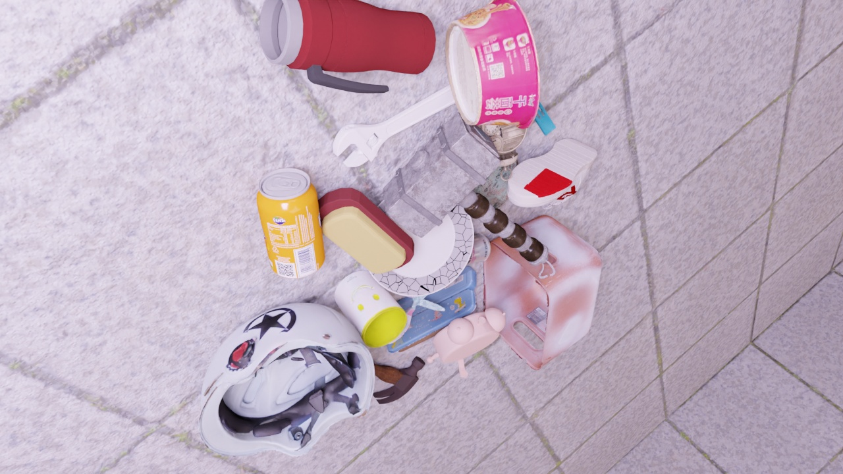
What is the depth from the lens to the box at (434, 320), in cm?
117.2
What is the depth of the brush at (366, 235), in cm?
89.8
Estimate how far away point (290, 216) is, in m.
0.786
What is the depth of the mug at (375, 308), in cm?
99.7
